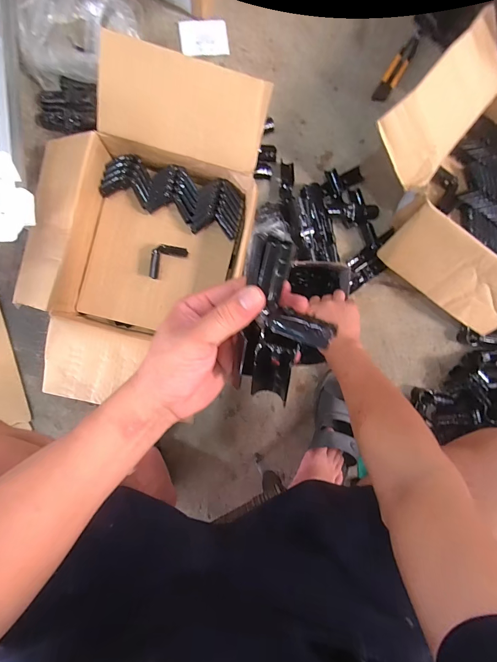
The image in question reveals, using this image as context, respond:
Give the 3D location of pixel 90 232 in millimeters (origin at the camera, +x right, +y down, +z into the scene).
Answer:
(-297, -186, 614)

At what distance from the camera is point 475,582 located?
24.8cm

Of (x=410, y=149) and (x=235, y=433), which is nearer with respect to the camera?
(x=410, y=149)

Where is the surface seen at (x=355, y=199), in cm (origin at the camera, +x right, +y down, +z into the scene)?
(23.4, -28.9, 71.6)

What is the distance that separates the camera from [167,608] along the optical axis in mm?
353

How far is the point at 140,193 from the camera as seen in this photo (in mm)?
619

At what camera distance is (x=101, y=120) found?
1.758 ft

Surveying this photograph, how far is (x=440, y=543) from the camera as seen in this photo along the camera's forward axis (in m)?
0.27

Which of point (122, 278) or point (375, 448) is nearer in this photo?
point (375, 448)

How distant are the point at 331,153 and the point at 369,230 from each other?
0.19 metres

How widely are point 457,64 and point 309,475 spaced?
0.78 m

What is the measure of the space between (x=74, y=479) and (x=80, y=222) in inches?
18.17

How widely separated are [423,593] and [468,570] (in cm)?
4.0

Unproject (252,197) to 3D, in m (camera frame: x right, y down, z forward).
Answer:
(0.007, -0.235, 0.575)

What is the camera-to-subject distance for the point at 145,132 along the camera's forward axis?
0.56 metres

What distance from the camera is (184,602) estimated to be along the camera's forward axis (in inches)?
14.35

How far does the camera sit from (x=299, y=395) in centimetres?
70.9

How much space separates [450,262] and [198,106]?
21.14 inches

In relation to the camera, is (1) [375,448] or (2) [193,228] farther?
(2) [193,228]

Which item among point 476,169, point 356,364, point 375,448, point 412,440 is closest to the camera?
point 412,440

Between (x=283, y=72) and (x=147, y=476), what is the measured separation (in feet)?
2.88

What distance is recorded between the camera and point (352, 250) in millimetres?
709

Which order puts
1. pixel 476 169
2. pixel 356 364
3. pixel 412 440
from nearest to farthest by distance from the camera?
pixel 412 440
pixel 356 364
pixel 476 169
